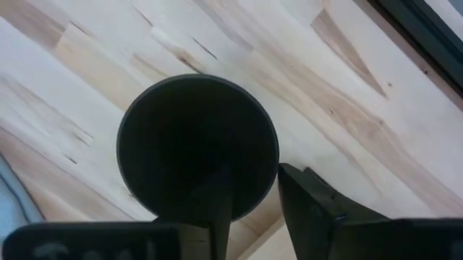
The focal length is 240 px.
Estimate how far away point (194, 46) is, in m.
0.22
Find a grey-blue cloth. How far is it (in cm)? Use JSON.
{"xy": [19, 212], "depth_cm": 25.0}
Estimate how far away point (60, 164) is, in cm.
25.5
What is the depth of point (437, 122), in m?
0.23
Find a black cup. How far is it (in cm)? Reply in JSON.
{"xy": [197, 128], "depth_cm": 11.0}
